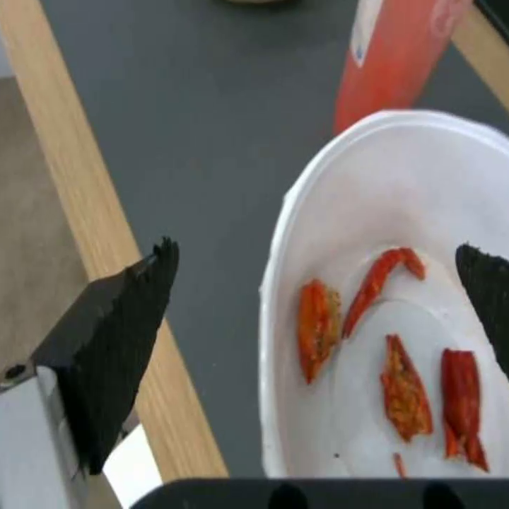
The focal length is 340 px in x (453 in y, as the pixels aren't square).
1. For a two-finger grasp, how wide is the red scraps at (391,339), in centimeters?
around 2.7 cm
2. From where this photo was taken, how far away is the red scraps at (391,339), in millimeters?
around 260 mm
